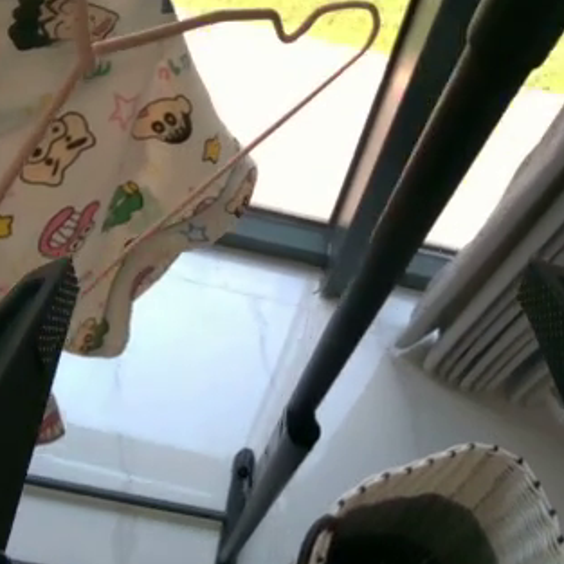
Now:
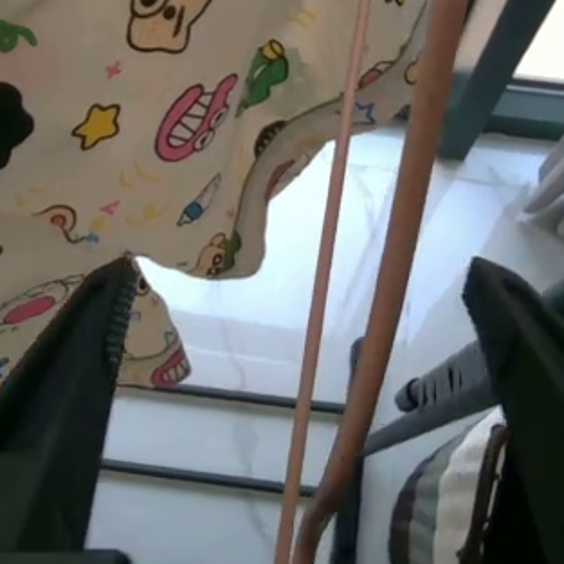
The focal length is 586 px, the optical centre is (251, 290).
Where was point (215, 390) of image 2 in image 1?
[99, 489]
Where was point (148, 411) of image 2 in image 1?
[36, 507]
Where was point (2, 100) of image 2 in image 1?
out of view
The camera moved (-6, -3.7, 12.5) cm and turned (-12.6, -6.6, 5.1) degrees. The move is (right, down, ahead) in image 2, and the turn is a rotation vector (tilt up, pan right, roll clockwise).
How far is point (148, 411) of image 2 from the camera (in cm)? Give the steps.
In image 1: (36, 507)
Lens distortion: small
Corrected for the turn = (36, 507) rotated by (12.6, 6.6, -5.1) degrees = (132, 379)
Disparity in y = 379 − 411 = -32 px
Pixels from centre = 379 − 290 = 89 px
Depth = (focal length × move down − pixels from centre × move ahead) / disparity = (586 × (-3.7) − 89 × 12.5) / (-32) = (-2168.2 − 1112.5) / (-32) = -3280.7 / (-32) = 102.5 cm
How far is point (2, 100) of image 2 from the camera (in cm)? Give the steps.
In image 1: out of view, so can't triangulate
Depth by eye ≈ 22.0 cm
